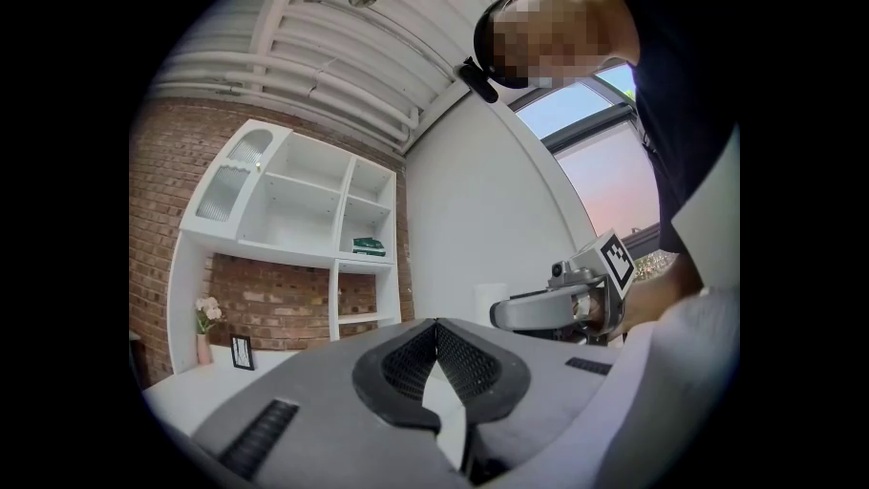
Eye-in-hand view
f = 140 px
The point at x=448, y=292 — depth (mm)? 881 mm
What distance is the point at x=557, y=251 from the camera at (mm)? 509 mm
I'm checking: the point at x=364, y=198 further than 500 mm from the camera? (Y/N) Y
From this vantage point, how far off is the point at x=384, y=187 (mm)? 1014 mm
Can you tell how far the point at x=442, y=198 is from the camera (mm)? 1042 mm
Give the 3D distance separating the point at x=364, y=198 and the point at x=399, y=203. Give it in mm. 383 mm
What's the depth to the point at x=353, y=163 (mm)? 748 mm
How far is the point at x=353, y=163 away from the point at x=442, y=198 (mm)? 645 mm
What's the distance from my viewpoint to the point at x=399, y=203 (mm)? 1338 mm
